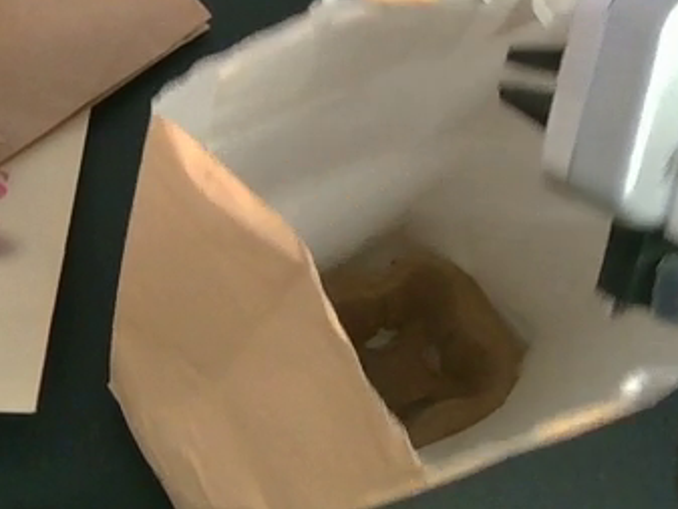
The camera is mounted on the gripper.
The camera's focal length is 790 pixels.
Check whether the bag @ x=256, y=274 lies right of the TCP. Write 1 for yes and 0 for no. 0
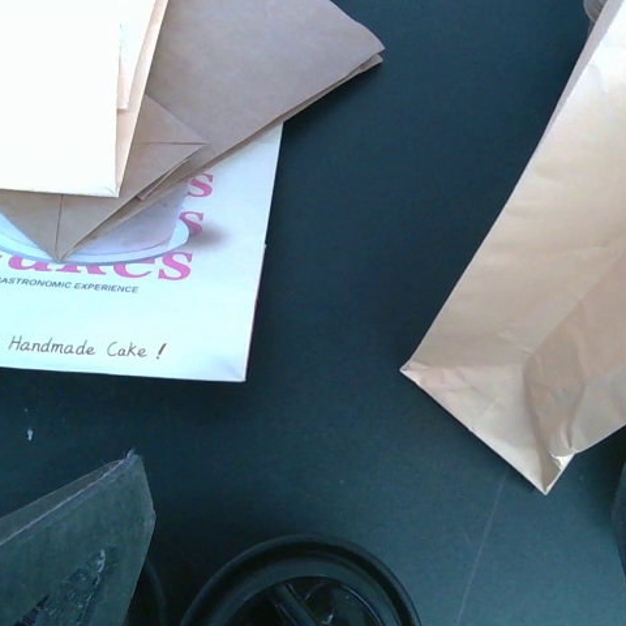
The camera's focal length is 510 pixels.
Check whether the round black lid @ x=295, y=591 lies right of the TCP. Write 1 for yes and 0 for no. 0
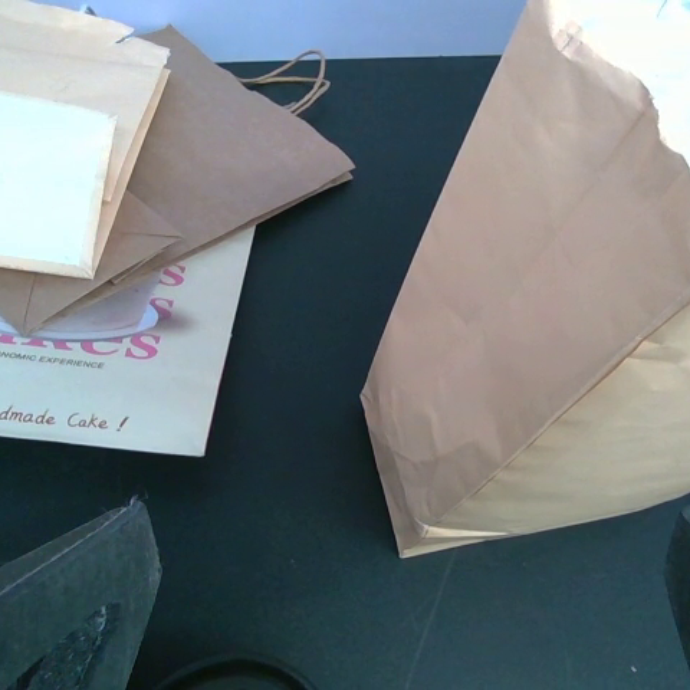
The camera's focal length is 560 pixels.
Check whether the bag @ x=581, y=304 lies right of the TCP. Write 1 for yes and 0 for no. 1
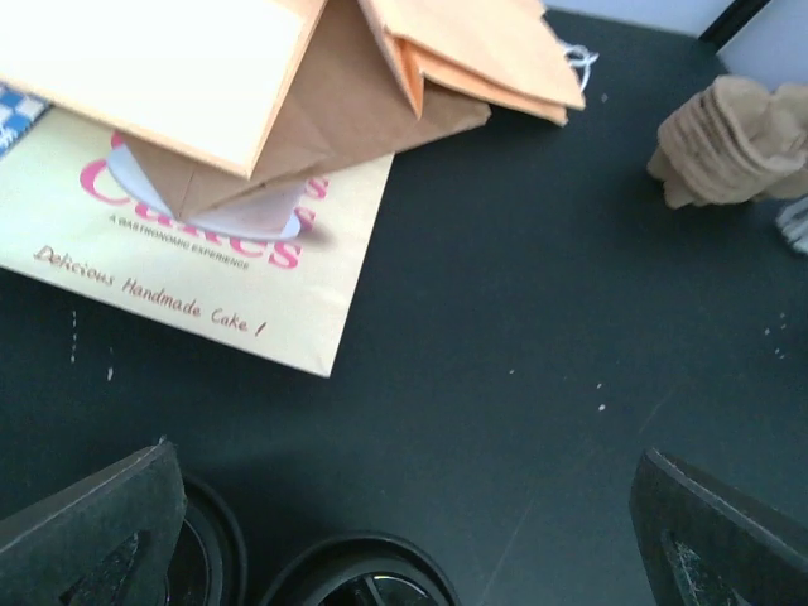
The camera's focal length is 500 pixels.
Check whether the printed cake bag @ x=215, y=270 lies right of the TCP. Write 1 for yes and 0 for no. 0
